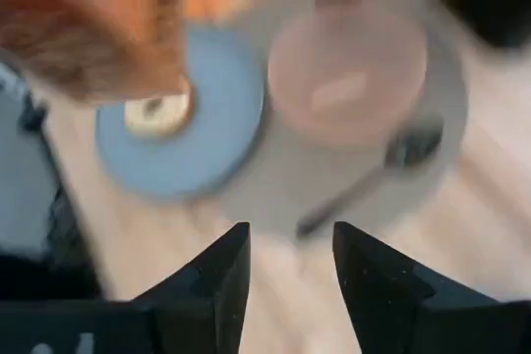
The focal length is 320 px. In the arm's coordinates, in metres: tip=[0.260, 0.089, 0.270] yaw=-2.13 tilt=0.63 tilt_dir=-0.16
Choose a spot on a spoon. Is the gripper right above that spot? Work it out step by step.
Spoon: at (366, 177)
Spot straight below the gripper: (340, 244)
Offset right in the picture ≈ 0.033 m
Offset up in the picture ≈ 0.079 m
Picture right, in the arm's axes = (cos(yaw), sin(yaw)) = (cos(-2.13), sin(-2.13)) = (-0.531, -0.848)
Picture up, in the arm's axes = (-sin(yaw), cos(yaw)) = (0.848, -0.531)
Move = offset right × picture right + offset up × picture up = 0.033 × (-0.531, -0.848) + 0.079 × (0.848, -0.531) = (0.049, -0.070) m
Goal = tip + move = (0.260, 0.089) + (0.049, -0.070) = (0.309, 0.019) m
Length of the move = √(0.049² + (-0.070)²) = 0.085 m
Lined up (within 0.02 m)? 0.085 ≥ 0.02, so no
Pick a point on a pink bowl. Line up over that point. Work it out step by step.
Pink bowl: at (346, 79)
Spot straight below the gripper: (340, 244)
Offset right in the picture ≈ 0.017 m
Offset up in the picture ≈ 0.192 m
Picture right, in the arm's axes = (cos(yaw), sin(yaw)) = (cos(-2.13), sin(-2.13)) = (-0.531, -0.848)
Picture up, in the arm's axes = (-sin(yaw), cos(yaw)) = (0.848, -0.531)
Move = offset right × picture right + offset up × picture up = 0.017 × (-0.531, -0.848) + 0.192 × (0.848, -0.531) = (0.154, -0.116) m
Goal = tip + move = (0.260, 0.089) + (0.154, -0.116) = (0.414, -0.027) m
Length of the move = √(0.154² + (-0.116)²) = 0.193 m
Already lined up (within 0.02 m)? 0.193 ≥ 0.02, so no
